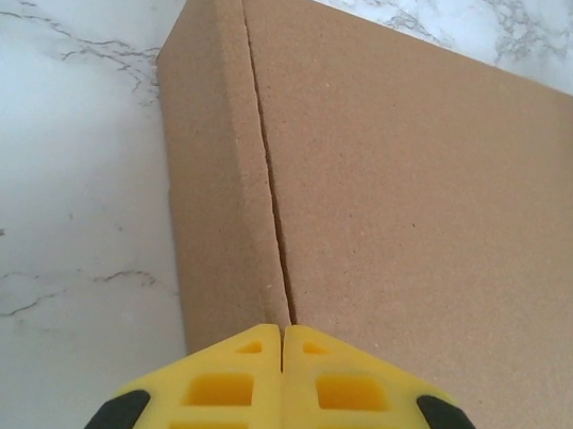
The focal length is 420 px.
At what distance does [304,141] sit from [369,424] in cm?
8.2

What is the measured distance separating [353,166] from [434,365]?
0.219ft

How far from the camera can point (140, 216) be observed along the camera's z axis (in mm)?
135

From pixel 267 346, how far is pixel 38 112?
0.103 metres

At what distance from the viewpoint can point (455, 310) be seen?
14.0 centimetres

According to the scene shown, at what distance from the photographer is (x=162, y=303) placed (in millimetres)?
131

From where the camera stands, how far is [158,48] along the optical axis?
15.5cm

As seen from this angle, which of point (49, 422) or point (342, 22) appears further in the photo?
point (342, 22)

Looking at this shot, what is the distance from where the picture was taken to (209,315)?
119 mm

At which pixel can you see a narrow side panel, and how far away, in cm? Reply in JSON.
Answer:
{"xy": [219, 181], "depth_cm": 11.5}

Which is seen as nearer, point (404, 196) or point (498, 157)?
point (404, 196)

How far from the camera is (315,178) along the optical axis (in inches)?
4.74

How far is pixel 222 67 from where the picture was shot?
114mm

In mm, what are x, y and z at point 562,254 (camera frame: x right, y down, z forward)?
(126, 18, 190)

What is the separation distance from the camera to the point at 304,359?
0.244ft

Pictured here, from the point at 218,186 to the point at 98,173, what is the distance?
0.144ft

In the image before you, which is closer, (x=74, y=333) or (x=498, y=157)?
(x=74, y=333)

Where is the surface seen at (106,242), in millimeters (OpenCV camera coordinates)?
(-55, 9, 127)
